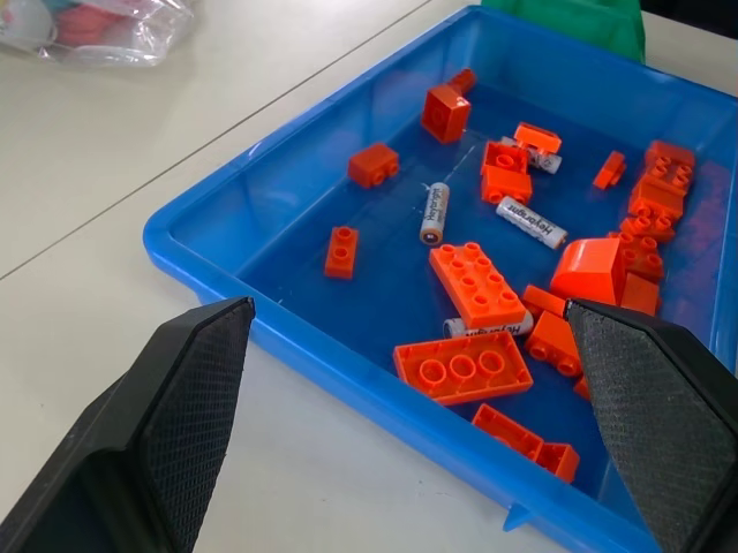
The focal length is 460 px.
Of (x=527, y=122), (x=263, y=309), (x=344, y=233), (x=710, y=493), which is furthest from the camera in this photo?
(x=527, y=122)

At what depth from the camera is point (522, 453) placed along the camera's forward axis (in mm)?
191

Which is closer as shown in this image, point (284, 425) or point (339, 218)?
point (284, 425)

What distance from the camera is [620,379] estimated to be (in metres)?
0.079

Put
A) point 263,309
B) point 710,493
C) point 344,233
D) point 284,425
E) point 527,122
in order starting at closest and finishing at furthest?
point 710,493, point 263,309, point 284,425, point 344,233, point 527,122

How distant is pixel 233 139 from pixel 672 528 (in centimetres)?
31.5

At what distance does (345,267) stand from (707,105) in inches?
12.00

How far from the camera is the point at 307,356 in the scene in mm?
161

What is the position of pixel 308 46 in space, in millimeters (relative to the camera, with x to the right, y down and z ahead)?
(-57, -218, 419)

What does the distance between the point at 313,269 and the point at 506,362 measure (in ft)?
0.369

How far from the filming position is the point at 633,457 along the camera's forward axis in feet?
0.249

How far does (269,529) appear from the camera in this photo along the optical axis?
173 mm

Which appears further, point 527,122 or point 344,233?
point 527,122

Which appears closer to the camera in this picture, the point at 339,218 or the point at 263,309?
the point at 263,309

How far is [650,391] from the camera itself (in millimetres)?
71

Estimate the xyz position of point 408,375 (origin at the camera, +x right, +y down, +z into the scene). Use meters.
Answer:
(0.018, 0.044, 0.209)

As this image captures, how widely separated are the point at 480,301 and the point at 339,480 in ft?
0.347

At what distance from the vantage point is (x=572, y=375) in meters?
0.220

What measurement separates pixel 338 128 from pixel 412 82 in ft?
0.303

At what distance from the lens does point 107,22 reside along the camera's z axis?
13.73 inches

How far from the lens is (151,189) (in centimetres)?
27.5

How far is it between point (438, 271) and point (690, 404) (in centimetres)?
18.9

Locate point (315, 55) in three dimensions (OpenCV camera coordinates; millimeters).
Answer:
(-49, -203, 408)
